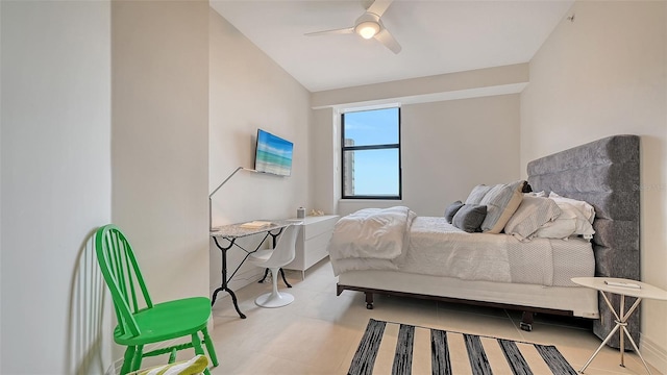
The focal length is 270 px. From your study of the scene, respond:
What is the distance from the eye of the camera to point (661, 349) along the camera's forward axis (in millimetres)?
1536

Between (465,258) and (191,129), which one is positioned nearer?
(191,129)

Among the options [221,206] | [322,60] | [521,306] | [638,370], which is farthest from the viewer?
[322,60]

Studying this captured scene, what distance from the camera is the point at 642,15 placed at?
167cm

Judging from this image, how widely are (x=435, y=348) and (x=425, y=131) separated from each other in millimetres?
3363

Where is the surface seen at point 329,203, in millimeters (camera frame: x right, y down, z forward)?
(-62, 275, 4660)

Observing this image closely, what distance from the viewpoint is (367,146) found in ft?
16.1

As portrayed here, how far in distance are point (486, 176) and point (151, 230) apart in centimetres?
420

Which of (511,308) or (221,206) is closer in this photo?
(511,308)

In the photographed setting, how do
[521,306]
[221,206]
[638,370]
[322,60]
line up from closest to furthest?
[638,370] → [521,306] → [221,206] → [322,60]

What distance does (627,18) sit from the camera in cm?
178

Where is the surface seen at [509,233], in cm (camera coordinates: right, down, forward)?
(136, 36, 212)

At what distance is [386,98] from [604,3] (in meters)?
2.49

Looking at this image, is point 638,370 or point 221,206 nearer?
point 638,370

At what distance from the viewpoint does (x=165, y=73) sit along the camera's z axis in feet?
5.33

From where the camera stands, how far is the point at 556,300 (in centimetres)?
194

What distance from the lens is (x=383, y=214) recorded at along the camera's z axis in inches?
103

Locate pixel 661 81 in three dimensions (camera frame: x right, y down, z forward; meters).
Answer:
(1.85, -0.60, 1.54)

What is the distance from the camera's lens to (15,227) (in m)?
0.91

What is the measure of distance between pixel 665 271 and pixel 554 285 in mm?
552

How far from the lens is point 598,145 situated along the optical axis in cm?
187

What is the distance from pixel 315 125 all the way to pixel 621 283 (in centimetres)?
410

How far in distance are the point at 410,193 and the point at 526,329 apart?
8.71ft
